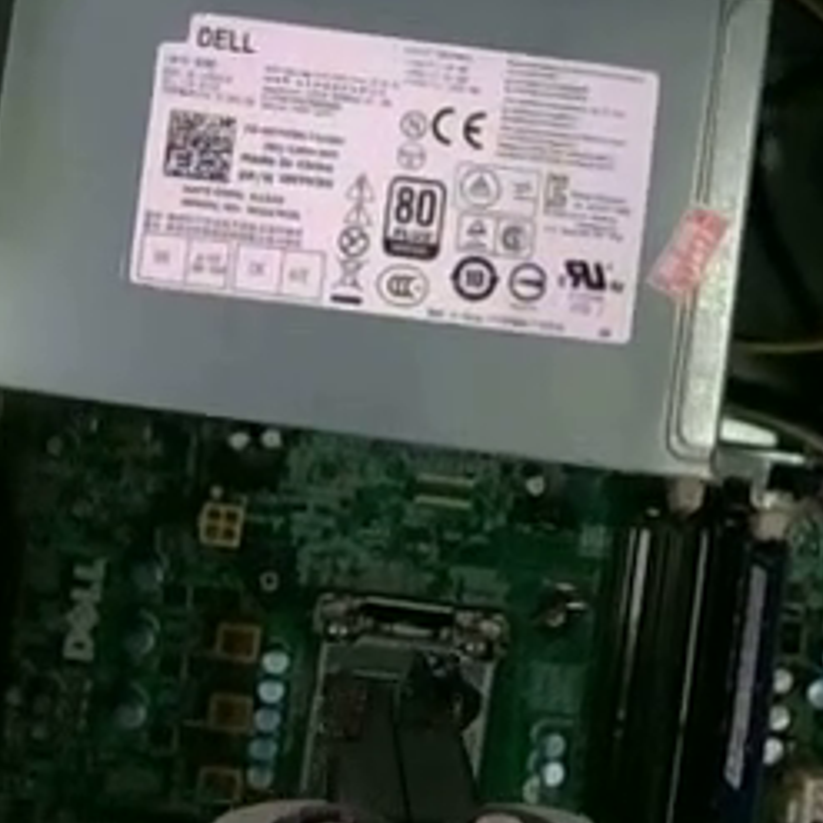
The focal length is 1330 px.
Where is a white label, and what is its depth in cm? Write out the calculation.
Pixel: (348, 171)
Edges: (148, 146), (644, 208)
Apparent size = sqrt((644 - 148)^2 + (208 - 146)^2) = 500 px
True size ≈ 7.7 cm
Depth = focal length * true size / apparent size = 1330 * 7.7 / 500 = 20.5 cm
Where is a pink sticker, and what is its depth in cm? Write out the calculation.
Pixel: (681, 271)
Edges: (666, 294), (710, 212)
Apparent size = sqrt((710 - 666)^2 + (294 - 212)^2) = 93 px
True size ≈ 1.4 cm
Depth = focal length * true size / apparent size = 1330 * 1.4 / 93 = 20.0 cm
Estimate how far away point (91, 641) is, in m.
0.340
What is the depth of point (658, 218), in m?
0.204
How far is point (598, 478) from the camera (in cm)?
34.5
